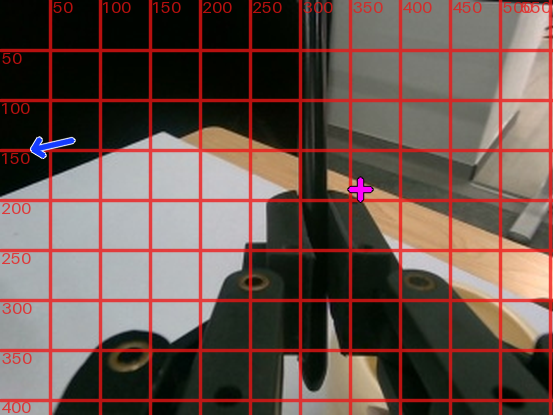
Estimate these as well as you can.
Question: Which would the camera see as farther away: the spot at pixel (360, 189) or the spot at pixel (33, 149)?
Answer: the spot at pixel (33, 149)

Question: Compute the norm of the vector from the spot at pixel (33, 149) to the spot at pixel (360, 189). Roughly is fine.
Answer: 0.65 metres

